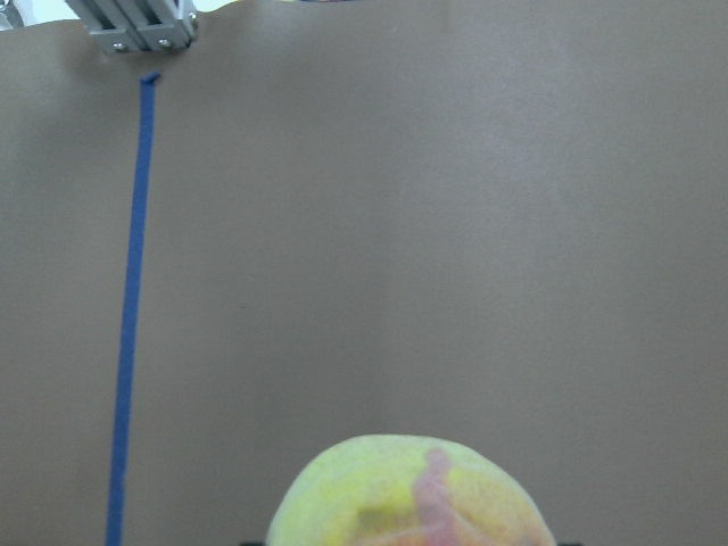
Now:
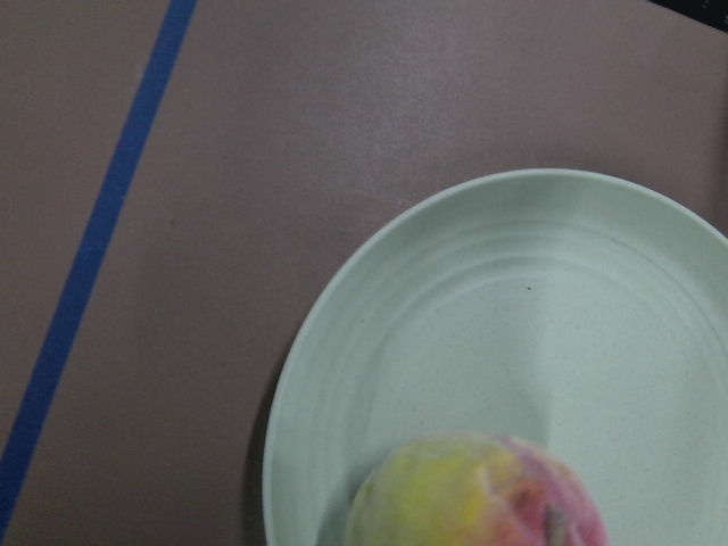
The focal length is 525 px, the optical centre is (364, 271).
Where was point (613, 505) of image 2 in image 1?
out of view
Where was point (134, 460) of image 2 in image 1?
out of view
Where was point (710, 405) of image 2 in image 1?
out of view
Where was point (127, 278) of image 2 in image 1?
[715, 304]
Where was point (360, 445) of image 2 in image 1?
out of view
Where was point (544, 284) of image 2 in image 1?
out of view
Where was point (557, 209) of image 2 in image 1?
out of view
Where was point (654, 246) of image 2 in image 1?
out of view
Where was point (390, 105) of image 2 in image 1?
out of view
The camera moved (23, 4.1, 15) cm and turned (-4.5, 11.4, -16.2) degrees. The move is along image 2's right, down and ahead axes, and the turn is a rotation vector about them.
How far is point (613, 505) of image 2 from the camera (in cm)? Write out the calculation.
In image 1: out of view, so can't triangulate
Depth by eye ~ 22.3 cm
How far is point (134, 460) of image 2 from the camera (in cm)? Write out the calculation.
In image 1: out of view, so can't triangulate
Depth by eye ~ 20.0 cm
